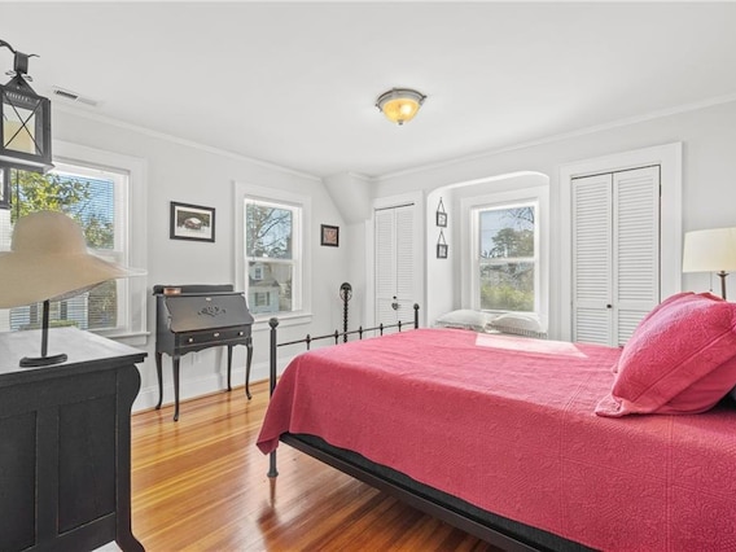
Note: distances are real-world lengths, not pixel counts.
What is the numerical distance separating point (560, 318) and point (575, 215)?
0.94 m

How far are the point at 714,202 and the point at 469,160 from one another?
208cm

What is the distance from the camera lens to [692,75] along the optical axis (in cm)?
254

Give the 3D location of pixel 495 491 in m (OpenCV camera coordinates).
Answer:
(0.46, 0.78, 1.40)

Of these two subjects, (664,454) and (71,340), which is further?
(71,340)

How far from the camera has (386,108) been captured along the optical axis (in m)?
2.68

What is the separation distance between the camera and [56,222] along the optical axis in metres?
1.16

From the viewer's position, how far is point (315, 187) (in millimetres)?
4919

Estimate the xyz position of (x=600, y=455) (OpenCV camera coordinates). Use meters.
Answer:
(0.73, 0.56, 1.22)

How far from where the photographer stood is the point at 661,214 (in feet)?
10.2

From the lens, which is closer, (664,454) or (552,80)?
(664,454)

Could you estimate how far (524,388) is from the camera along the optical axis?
62.7 inches

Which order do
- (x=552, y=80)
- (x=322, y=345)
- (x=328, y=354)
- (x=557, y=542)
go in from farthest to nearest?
(x=322, y=345), (x=552, y=80), (x=328, y=354), (x=557, y=542)

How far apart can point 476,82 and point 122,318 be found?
3350 mm

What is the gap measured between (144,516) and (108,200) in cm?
254

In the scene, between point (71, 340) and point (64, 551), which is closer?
point (64, 551)

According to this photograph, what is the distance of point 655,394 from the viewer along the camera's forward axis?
4.21 feet

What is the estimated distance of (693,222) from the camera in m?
2.99

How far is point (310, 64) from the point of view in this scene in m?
2.31

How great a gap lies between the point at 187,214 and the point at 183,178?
34 centimetres

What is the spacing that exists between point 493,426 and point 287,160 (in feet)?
11.8

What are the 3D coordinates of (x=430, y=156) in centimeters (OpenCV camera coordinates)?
(67, -129, 415)

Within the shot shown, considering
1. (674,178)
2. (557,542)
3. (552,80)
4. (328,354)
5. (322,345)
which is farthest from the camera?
(322,345)
